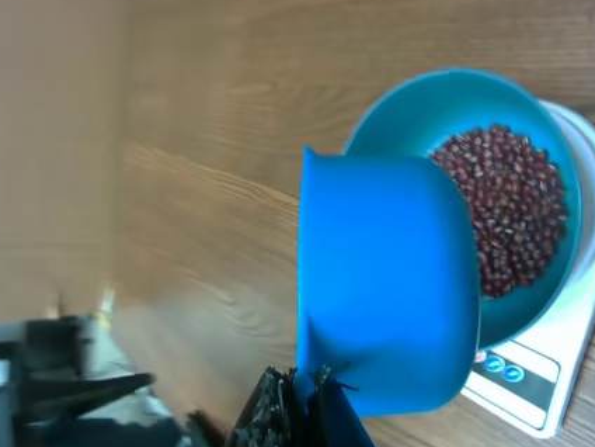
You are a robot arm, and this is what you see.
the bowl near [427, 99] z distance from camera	29.2 centimetres.
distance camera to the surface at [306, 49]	50.5 centimetres.
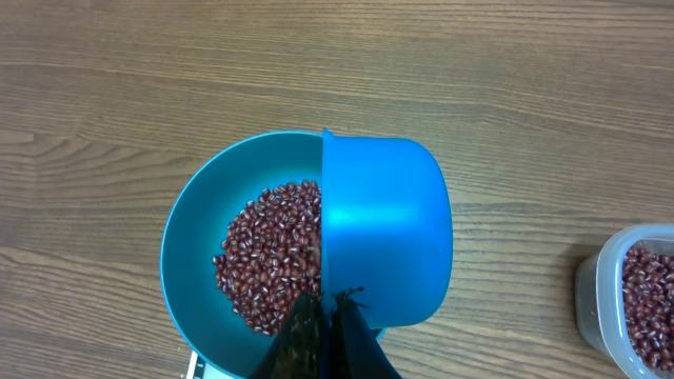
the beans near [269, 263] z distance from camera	26.7 centimetres.
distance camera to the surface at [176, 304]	22.4 centimetres.
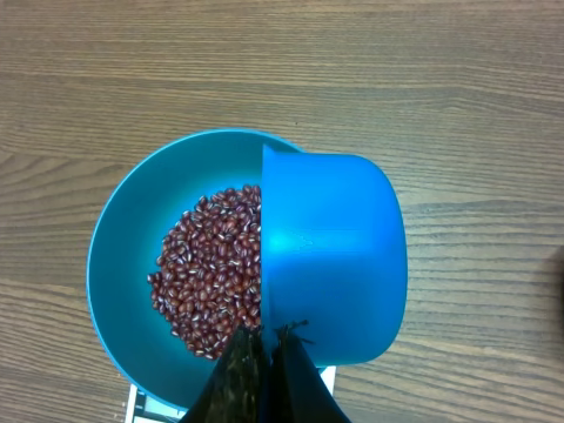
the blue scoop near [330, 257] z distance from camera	9.7 centimetres.
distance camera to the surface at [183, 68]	37.3 centimetres.
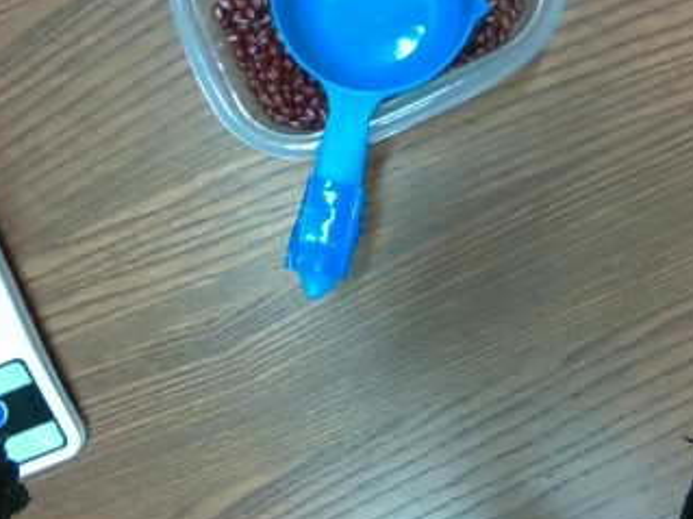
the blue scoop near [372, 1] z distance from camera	32.1 centimetres.
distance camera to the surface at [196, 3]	29.5 centimetres.
